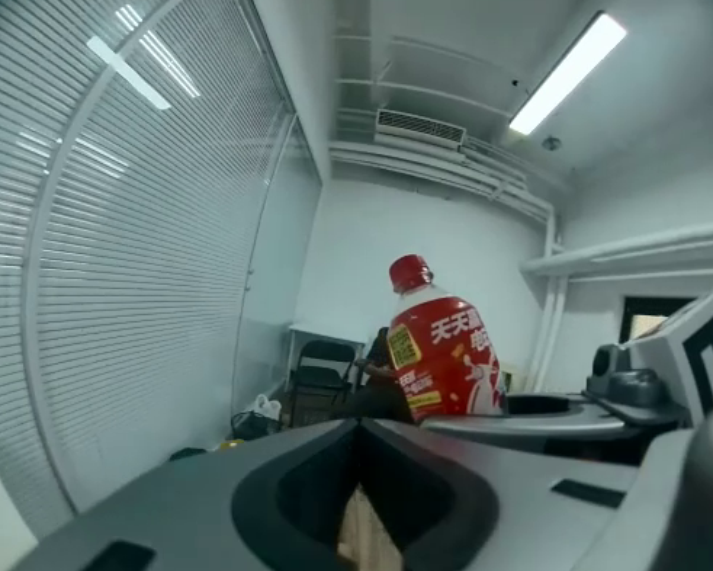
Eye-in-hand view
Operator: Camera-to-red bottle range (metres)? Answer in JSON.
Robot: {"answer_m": 0.10}
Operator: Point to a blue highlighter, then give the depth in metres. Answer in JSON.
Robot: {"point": null, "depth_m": null}
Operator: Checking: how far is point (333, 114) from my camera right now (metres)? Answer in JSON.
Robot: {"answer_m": 1.92}
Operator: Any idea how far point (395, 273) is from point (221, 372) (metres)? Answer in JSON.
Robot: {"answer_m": 1.28}
